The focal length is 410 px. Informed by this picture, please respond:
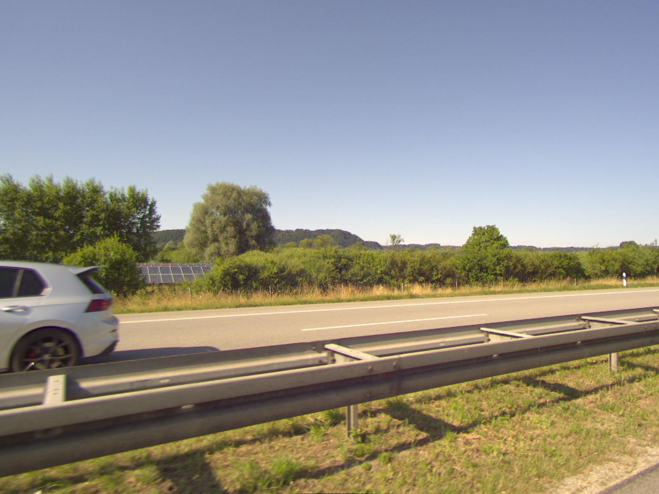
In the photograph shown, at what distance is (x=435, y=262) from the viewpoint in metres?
34.0

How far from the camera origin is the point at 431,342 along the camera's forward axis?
4.13m

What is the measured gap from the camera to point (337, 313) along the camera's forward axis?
11432mm

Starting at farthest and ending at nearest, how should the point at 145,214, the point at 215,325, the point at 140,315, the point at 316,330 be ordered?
the point at 145,214, the point at 316,330, the point at 215,325, the point at 140,315

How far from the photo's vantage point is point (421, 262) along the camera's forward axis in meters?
33.4

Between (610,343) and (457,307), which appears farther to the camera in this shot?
(457,307)

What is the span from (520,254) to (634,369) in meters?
36.9

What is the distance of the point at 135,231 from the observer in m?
65.6

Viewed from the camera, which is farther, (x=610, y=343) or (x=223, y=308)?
(x=223, y=308)

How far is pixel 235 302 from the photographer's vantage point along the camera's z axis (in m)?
5.95

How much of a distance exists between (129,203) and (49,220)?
10.9 m

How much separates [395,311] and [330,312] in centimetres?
192

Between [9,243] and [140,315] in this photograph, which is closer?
[140,315]

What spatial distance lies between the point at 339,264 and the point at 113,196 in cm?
4971

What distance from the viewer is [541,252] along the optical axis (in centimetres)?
4169

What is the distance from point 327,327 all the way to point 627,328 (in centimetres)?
553

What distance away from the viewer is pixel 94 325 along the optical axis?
504 centimetres

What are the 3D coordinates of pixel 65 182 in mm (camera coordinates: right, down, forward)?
(-39468, -9182, 61448)

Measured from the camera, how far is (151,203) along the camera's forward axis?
67.6 meters

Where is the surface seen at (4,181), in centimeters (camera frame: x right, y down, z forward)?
(-4754, -916, 6035)

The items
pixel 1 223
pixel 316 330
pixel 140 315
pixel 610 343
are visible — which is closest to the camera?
pixel 610 343

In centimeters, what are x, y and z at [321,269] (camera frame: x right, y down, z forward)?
(-51, 150, 2829)

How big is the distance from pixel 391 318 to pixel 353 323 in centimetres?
134
